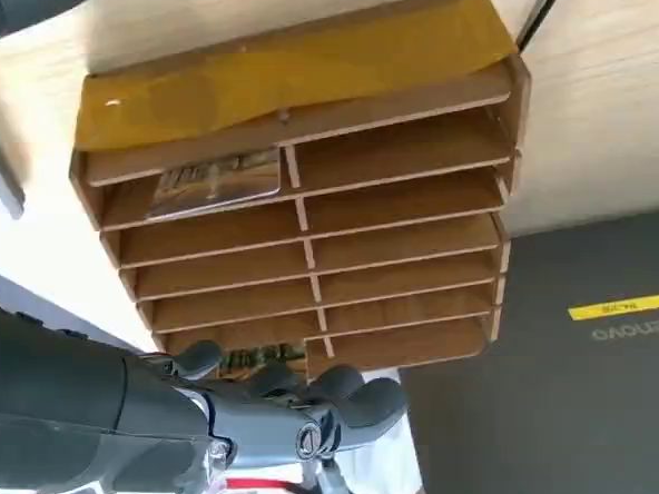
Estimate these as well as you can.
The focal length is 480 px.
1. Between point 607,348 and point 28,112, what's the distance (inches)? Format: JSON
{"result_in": 16.8}
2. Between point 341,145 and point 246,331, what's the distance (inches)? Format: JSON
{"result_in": 5.1}
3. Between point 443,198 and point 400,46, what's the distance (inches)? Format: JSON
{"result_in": 3.0}
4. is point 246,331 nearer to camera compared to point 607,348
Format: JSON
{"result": true}
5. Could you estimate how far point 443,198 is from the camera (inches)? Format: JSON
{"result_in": 10.0}
